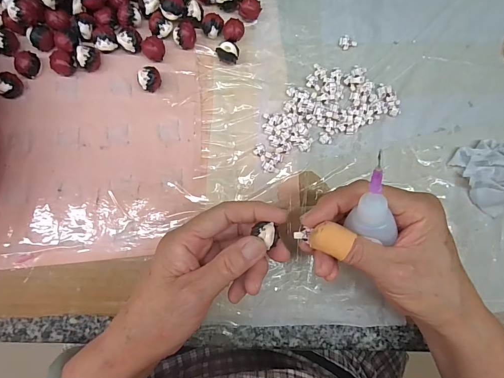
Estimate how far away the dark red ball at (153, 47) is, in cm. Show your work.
Opposite edges: (153, 35), (153, 62)
True size ≈ 2.3 cm
Apparent size = 62 - 35 = 27 px
Focal length ≈ 330 px
Distance = focal length * true size / apparent size = 330 * 2.3 / 27 = 28.1 cm
